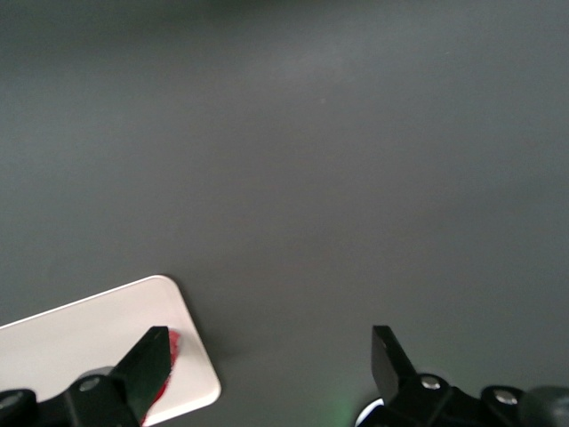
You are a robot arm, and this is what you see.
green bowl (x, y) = not visible
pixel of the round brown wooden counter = not in the image
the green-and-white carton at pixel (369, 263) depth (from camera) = not in view
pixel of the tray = (99, 338)
